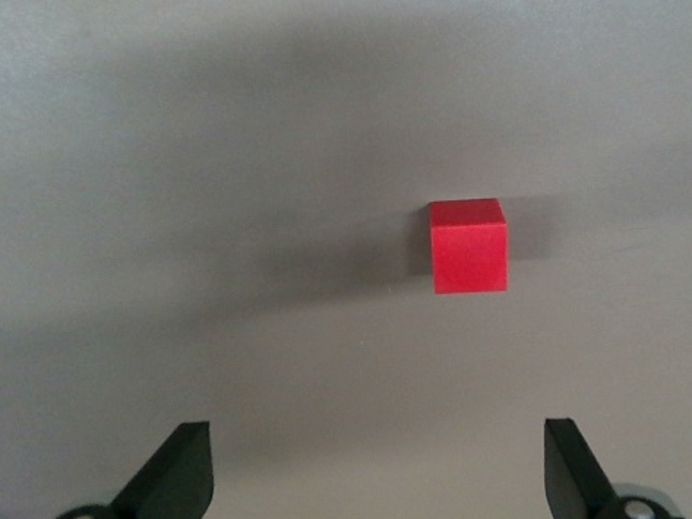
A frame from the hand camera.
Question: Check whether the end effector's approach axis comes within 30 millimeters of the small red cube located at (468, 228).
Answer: no

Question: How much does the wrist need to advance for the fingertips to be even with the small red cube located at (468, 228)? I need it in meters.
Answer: 0.105 meters

